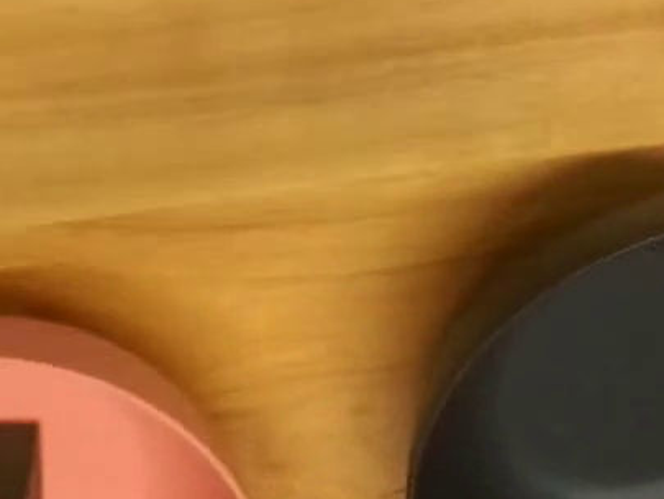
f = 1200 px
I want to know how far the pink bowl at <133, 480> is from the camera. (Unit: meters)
0.405 meters

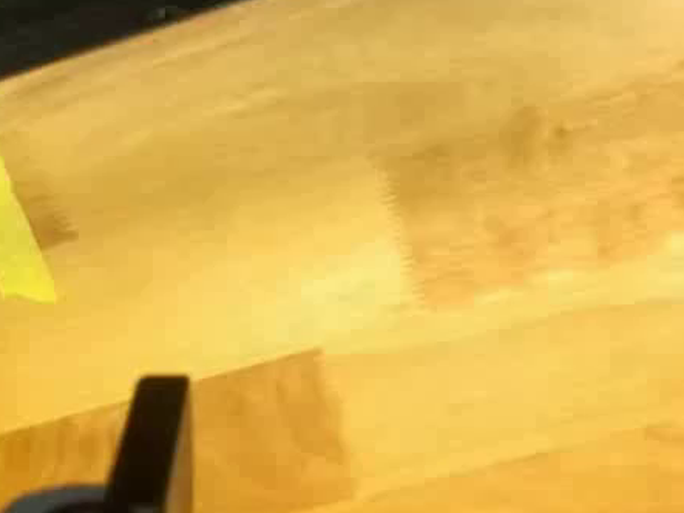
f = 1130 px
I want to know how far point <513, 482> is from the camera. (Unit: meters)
0.515 meters

